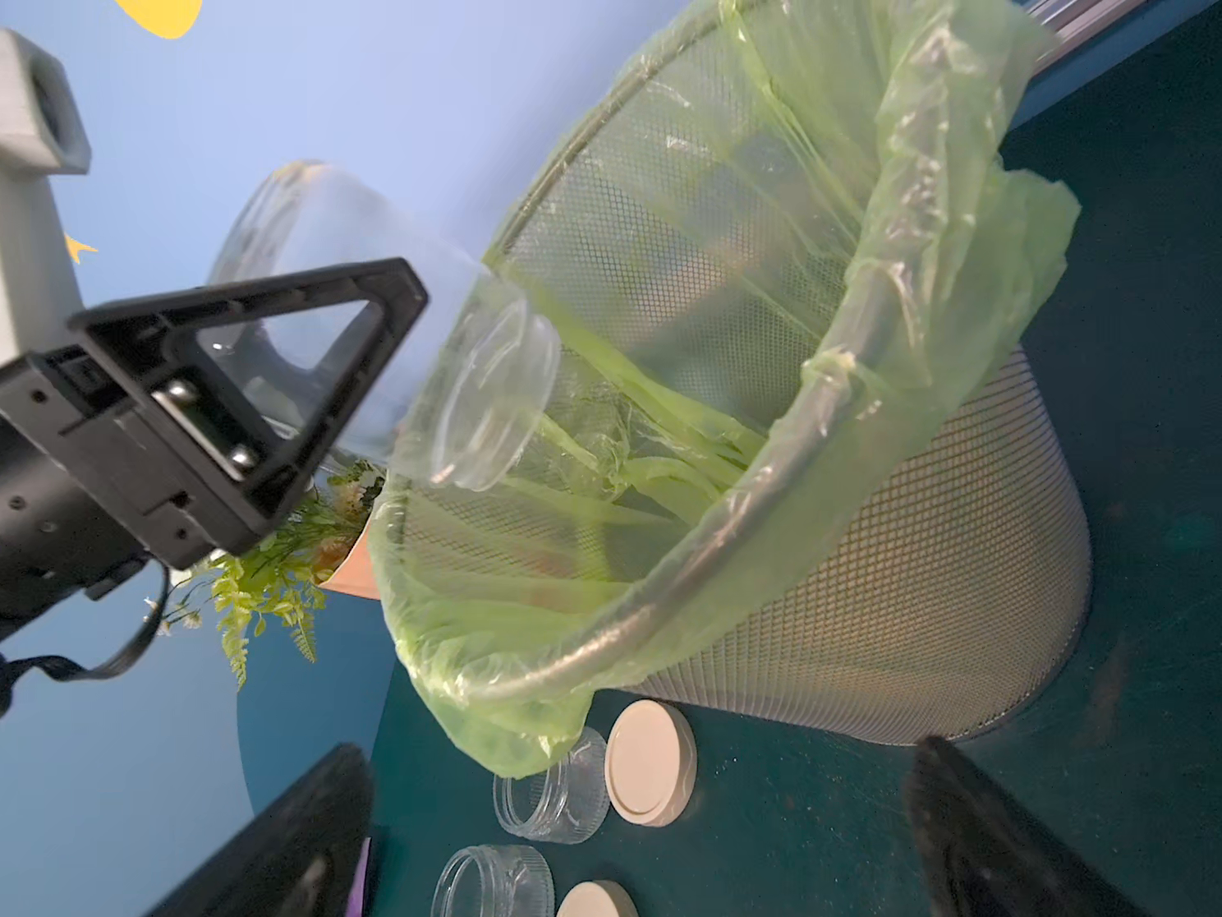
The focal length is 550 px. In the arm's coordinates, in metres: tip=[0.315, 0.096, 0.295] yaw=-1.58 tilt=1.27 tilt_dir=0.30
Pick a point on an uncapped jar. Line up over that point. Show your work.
Uncapped jar: pixel (345, 246)
Spot straight below the gripper: (1059, 880)
Gap right in the picture ≈ -0.056 m
Gap up in the picture ≈ 0.136 m
Picture right, in the arm's axes = (cos(yaw), sin(yaw)) = (cos(-1.58), sin(-1.58)) = (-0.009, -1.000)
Picture up, in the arm's axes = (-sin(yaw), cos(yaw)) = (1.000, -0.009)
Move = gap right × picture right + gap up × picture up = -0.056 × (-0.009, -1.000) + 0.136 × (1.000, -0.009) = (0.137, 0.055) m
Target = tip + move = (0.315, 0.096) + (0.137, 0.055) = (0.452, 0.151) m
Length of the move = √(0.137² + 0.055²) = 0.148 m
Lined up already (within 0.02 m)? 0.148 ≥ 0.02, so no
